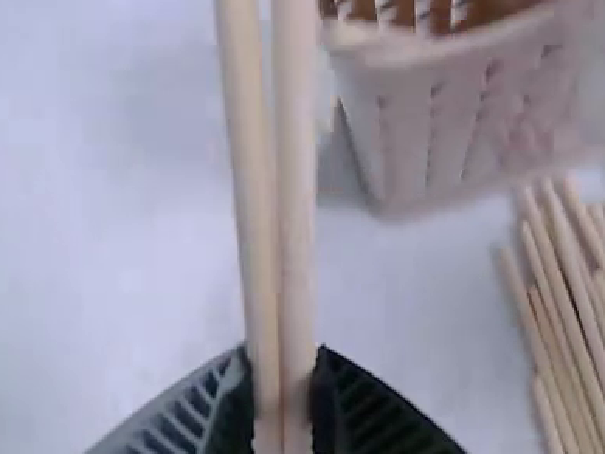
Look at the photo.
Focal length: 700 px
Compare the depth of the spot at pixel column 439, row 13 and the beige basket @ column 508, row 104; which is closer to the camera?
Answer: beige basket @ column 508, row 104
Depth reading at the spot at pixel column 19, row 53? Report lengths in centimeters. Digits only.
Answer: 41.3
Depth check: which is nearer the camera, the spot at pixel column 10, row 275 or the spot at pixel column 557, row 178?
Answer: spot at pixel column 557, row 178
How far apart, point to point, are the spot at pixel column 439, row 13 and the spot at pixel column 19, row 53? Report lengths in centimeters. Digits only.
Answer: 24.3
Guess how far the spot at pixel column 67, row 354 is from the lens. Report lengths in centimeters. Digits only.
Answer: 36.0
